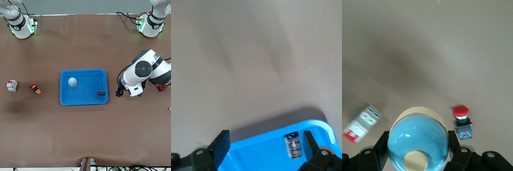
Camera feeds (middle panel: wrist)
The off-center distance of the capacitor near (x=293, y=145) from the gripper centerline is 4 cm to the right.
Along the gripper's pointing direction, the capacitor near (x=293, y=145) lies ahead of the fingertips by 9 cm.
